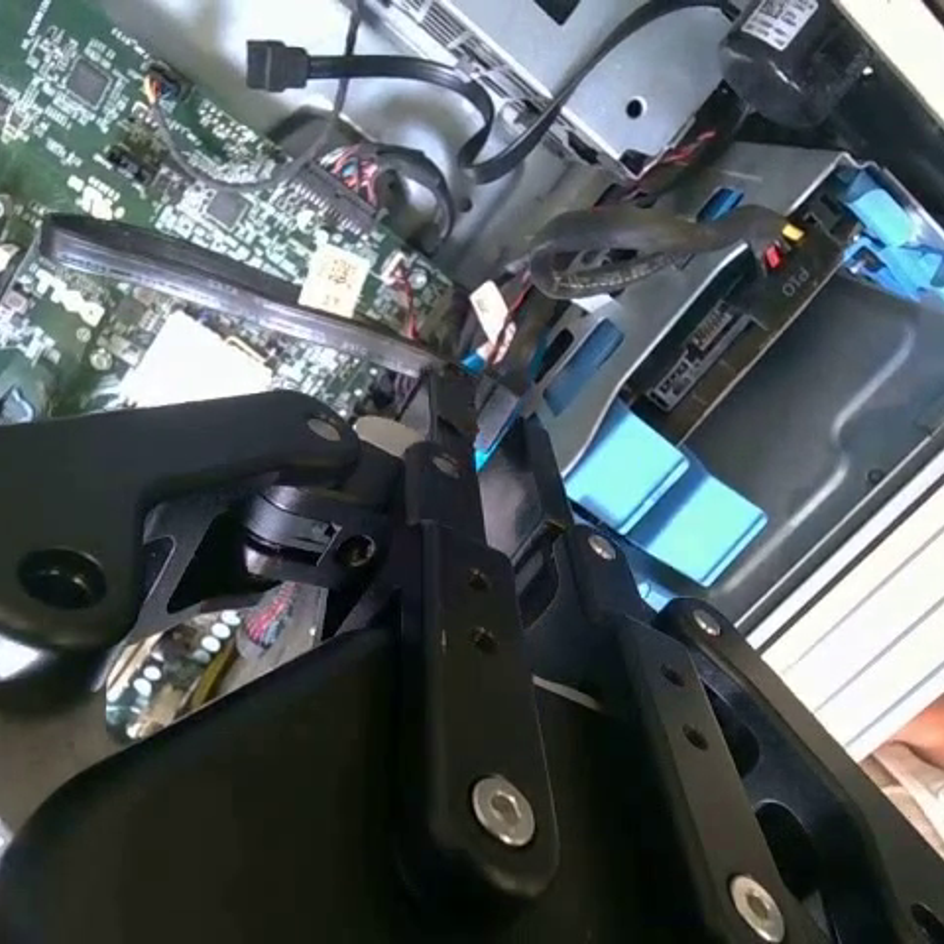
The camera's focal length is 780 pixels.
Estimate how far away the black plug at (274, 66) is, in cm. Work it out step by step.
Real size: about 1.9 cm
Opposite edges: (246, 66), (309, 66)
Size in the image = 309 - 246 = 63 px
Depth = focal length * real size / size in the image = 780 * 1.9 / 63 = 23.5 cm
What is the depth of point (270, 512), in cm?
10.1
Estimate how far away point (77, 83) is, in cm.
26.3
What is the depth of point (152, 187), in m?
0.279
